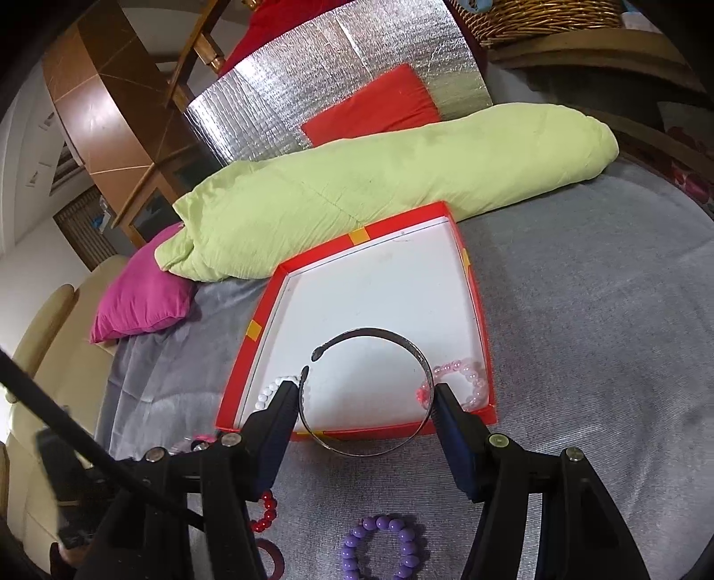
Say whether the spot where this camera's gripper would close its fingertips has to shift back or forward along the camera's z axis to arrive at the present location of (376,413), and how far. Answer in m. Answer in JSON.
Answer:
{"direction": "forward", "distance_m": 0.069}

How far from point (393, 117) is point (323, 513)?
861mm

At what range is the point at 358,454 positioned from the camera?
0.183m

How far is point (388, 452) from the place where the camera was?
172 mm

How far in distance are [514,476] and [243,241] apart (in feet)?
1.428

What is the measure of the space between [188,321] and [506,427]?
2.200 ft

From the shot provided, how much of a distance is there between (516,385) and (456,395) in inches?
1.69

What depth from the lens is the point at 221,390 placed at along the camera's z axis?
1.061 feet

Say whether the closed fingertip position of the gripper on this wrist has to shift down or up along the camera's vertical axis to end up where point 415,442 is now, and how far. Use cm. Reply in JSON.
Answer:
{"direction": "down", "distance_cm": 5.2}

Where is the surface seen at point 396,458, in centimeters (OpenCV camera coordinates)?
(2.4, 10.0, 17.0)

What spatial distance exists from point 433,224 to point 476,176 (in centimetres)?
8.3

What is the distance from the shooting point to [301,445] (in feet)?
0.695

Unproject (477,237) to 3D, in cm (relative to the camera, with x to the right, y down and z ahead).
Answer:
(13.1, -8.8, 28.4)

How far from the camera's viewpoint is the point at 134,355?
52.6 centimetres

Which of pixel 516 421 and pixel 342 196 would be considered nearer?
pixel 516 421

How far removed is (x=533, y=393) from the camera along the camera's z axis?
152mm

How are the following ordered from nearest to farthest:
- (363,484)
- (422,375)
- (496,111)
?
1. (363,484)
2. (422,375)
3. (496,111)

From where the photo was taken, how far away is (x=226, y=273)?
0.435 metres

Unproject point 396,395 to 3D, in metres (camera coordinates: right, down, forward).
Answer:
(0.026, 0.061, 0.200)

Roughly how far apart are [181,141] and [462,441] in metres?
1.207

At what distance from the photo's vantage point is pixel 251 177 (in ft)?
1.311

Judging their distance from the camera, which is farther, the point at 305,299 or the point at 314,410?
the point at 305,299

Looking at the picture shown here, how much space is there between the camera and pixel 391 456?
6.80 inches

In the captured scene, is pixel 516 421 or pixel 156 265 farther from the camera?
pixel 156 265

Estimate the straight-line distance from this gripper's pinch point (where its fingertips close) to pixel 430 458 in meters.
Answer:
0.079

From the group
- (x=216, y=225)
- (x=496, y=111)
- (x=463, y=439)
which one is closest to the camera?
(x=463, y=439)

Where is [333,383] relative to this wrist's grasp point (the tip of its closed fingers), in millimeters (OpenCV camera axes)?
(-26, 24, 109)
